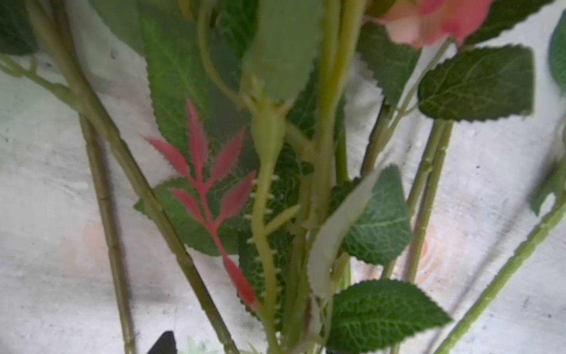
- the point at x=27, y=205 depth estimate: 84 millimetres
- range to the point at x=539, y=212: 172 millimetres
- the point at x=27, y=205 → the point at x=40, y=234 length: 10 millimetres
